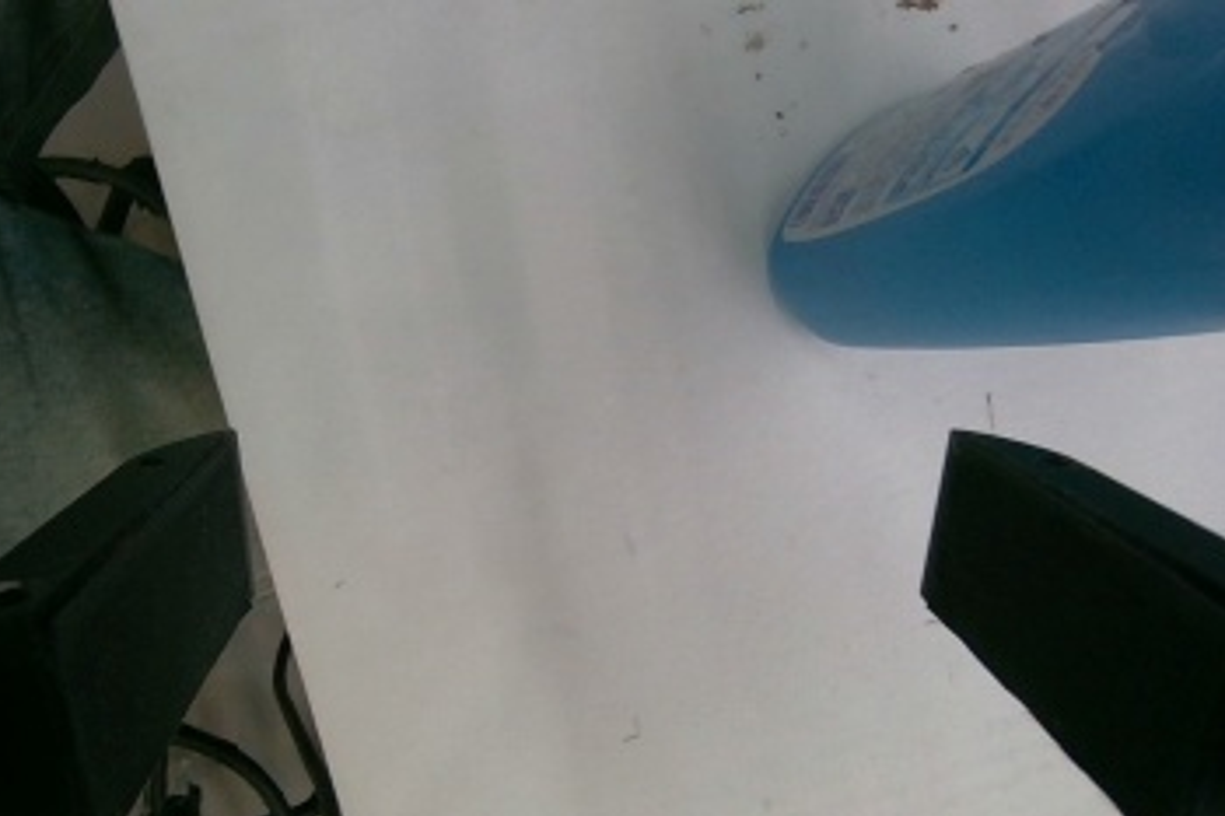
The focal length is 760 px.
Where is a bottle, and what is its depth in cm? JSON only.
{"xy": [1037, 211], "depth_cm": 12.4}
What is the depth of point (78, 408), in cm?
34.2
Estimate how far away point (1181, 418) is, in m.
0.250
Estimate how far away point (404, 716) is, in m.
0.253
